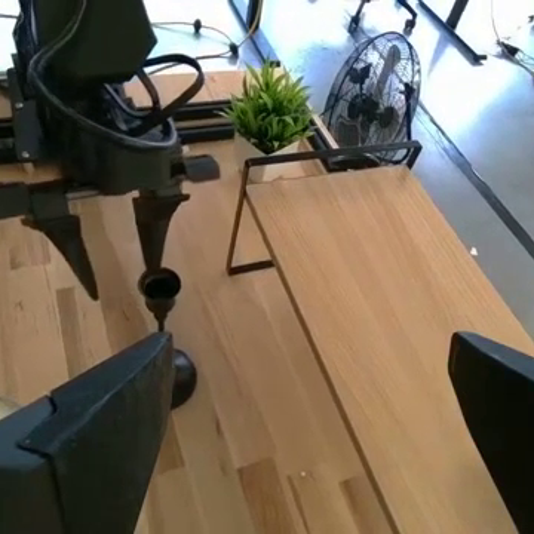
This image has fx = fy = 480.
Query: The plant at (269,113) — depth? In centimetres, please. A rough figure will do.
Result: 61cm.
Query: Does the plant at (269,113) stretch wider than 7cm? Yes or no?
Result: Yes.
